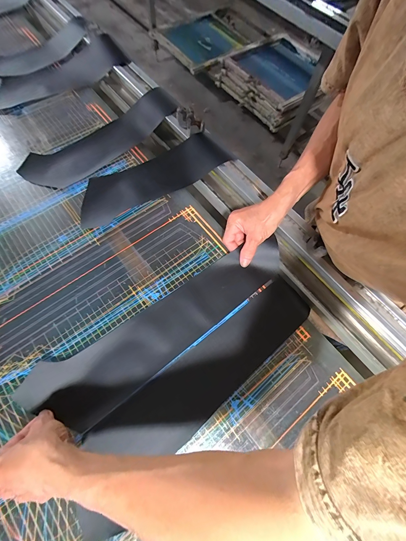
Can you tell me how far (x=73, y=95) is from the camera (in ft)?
1.969

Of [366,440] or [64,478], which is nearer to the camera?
[366,440]

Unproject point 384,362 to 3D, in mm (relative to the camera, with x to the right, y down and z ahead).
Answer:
(290, 147, 387)

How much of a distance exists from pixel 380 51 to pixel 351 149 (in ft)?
0.265

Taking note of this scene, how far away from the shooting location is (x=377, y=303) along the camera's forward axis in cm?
43.1

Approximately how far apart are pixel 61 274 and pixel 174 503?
38.0cm

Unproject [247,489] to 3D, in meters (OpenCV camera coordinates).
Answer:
(0.033, 0.163, 0.181)

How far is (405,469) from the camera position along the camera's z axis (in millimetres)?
130

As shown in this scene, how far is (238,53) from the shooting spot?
132.0cm

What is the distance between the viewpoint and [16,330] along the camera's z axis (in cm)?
39.4

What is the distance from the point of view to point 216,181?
51.5cm

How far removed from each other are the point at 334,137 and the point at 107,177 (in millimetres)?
428

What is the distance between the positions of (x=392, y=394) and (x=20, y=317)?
49.1 centimetres

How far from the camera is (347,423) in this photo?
165mm

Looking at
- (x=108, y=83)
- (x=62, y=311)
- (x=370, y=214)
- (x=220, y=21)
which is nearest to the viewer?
(x=370, y=214)

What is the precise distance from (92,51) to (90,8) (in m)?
2.089

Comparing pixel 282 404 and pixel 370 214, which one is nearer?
pixel 370 214

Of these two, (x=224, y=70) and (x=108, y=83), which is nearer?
(x=108, y=83)

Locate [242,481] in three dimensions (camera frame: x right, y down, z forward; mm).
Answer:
(30, 163, 188)

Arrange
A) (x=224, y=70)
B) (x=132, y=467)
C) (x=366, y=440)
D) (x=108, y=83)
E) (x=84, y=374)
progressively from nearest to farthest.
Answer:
(x=366, y=440) < (x=132, y=467) < (x=84, y=374) < (x=108, y=83) < (x=224, y=70)

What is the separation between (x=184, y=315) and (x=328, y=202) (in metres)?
0.291

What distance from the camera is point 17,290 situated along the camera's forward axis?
0.419 m

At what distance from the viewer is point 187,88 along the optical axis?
64.65 inches
